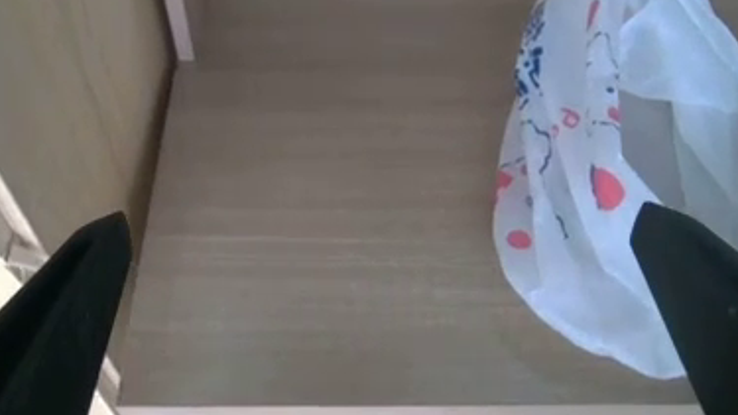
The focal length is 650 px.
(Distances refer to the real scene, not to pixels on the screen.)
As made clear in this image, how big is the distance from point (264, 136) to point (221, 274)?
13.6 cm

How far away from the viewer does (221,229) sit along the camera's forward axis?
0.483 meters

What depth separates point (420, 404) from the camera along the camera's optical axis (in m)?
0.414

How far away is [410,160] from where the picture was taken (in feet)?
1.774

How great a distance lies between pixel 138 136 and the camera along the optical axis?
0.517 metres

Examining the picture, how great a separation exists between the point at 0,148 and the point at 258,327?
197 mm

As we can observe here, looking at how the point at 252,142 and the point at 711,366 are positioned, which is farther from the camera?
the point at 252,142

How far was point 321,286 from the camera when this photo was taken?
1.508 ft

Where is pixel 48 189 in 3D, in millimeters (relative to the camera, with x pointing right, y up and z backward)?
(-183, 10, -361)

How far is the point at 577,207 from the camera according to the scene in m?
0.434

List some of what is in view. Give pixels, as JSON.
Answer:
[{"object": "bag", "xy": [634, 148]}]

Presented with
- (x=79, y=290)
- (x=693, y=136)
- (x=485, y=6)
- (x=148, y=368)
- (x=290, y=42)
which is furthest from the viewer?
(x=485, y=6)

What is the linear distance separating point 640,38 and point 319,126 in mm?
280

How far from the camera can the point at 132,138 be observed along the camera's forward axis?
0.502m

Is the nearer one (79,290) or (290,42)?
(79,290)

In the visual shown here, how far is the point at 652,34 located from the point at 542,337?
0.289 meters

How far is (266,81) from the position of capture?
1.917 ft

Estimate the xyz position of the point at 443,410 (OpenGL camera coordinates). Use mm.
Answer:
(46, -130, -417)
